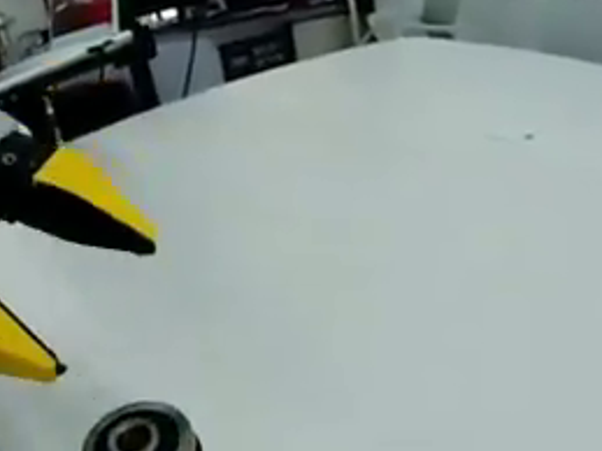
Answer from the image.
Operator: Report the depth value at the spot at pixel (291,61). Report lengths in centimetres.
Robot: 231.3 centimetres
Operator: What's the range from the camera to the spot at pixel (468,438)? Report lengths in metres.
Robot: 0.166 metres
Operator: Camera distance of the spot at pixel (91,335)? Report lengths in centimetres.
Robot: 23.4 centimetres
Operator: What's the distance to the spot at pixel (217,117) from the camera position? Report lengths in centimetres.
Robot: 58.5 centimetres
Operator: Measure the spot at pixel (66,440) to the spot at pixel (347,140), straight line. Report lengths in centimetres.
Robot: 36.3 centimetres
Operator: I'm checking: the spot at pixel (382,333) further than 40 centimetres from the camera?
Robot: nope
